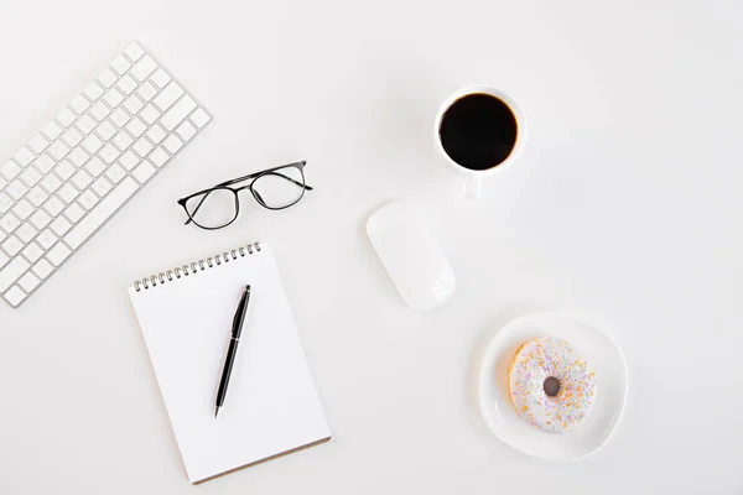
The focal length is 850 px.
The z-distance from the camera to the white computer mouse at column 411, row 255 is 87.2 cm.
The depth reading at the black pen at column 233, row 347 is 87.8 cm.
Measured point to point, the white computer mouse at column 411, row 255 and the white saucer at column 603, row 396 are 25.0 cm apart.
